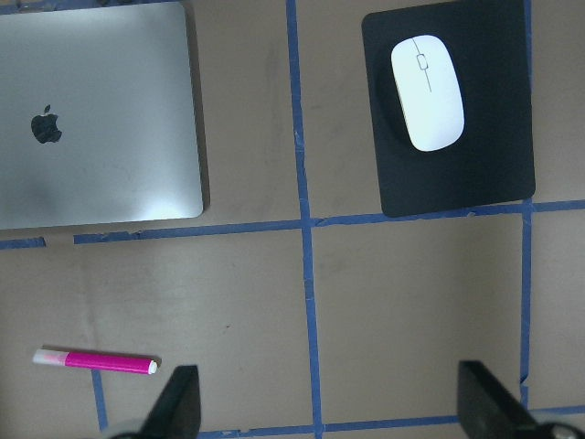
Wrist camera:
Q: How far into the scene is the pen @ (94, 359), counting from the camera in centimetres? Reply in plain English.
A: The depth of the pen @ (94, 359) is 46.6 cm.
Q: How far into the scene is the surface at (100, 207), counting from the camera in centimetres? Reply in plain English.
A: The depth of the surface at (100, 207) is 44.4 cm.
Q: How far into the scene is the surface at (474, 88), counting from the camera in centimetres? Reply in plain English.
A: The depth of the surface at (474, 88) is 43.5 cm.
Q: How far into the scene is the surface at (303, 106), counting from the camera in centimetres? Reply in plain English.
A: The depth of the surface at (303, 106) is 43.7 cm.
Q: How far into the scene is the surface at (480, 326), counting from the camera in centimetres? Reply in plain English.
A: The depth of the surface at (480, 326) is 47.3 cm.
